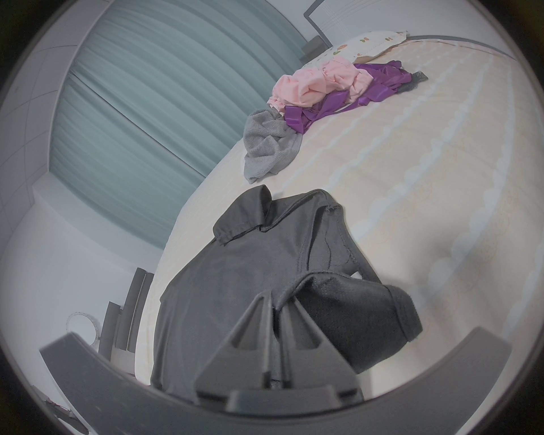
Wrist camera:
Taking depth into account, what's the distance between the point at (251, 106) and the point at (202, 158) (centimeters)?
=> About 71.7 cm
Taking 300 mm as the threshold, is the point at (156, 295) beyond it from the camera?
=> Yes
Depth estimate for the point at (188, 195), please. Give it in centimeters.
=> About 161.0 cm
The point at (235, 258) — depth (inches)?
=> About 9.3 in
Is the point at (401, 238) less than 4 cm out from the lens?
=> No
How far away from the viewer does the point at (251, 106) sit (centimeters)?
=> About 114.5 cm
